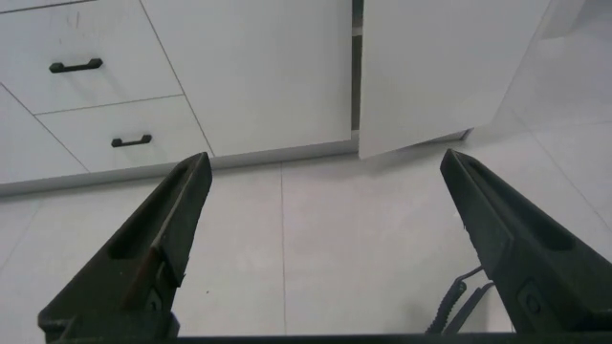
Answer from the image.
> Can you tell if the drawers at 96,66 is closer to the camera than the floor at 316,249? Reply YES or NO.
YES
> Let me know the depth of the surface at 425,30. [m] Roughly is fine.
0.65 metres
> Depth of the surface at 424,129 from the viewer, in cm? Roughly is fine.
86 centimetres
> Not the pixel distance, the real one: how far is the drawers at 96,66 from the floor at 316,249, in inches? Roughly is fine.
25 inches
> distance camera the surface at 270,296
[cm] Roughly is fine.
73 centimetres
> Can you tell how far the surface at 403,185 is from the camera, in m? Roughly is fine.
0.89 metres
